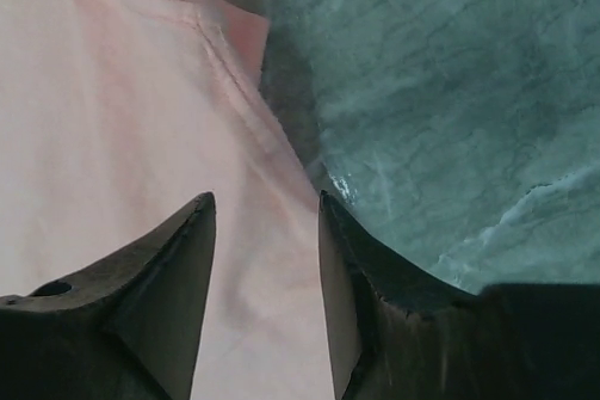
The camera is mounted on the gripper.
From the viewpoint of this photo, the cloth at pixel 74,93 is 8.2 inches away.
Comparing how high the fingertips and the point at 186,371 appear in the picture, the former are higher.
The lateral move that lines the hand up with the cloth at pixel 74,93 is 3.4 inches to the left.
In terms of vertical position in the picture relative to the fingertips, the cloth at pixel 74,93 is further up.
